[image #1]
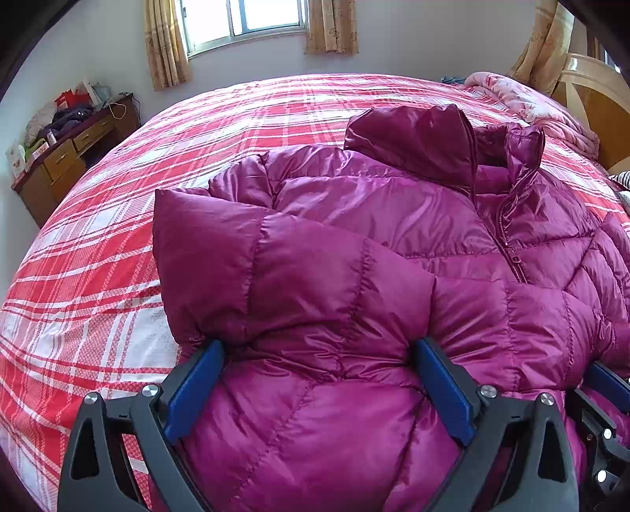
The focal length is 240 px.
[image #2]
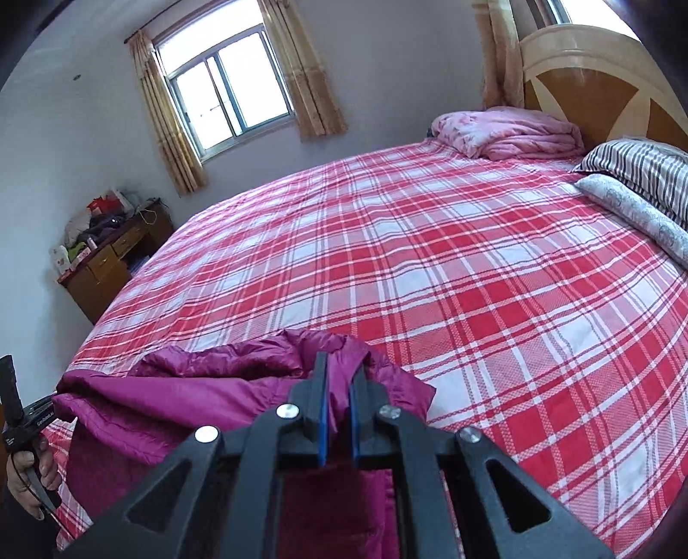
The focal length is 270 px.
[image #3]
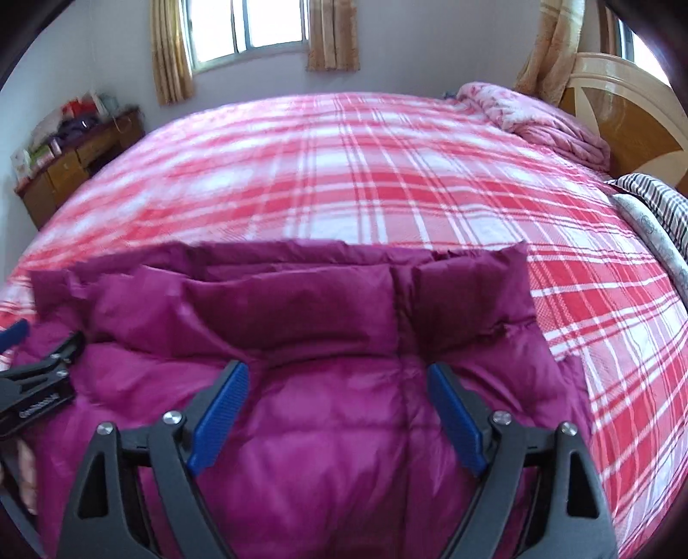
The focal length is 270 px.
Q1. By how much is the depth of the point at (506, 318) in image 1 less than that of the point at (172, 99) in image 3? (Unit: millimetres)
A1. 1214mm.

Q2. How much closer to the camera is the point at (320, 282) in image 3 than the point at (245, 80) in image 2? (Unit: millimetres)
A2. 1428mm.

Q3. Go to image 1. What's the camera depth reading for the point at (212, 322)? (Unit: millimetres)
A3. 97mm.

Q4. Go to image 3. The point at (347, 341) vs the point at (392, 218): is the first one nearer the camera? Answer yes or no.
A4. Yes.

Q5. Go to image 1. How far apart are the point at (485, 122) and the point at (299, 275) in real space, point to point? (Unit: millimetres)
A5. 554mm.

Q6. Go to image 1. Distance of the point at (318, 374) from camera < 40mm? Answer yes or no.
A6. No.

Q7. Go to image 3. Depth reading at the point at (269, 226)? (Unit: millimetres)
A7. 242mm.

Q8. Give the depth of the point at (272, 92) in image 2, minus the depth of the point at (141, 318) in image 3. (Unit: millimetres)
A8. 1523mm.

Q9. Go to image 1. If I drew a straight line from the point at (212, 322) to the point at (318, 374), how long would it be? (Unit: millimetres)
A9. 50mm.

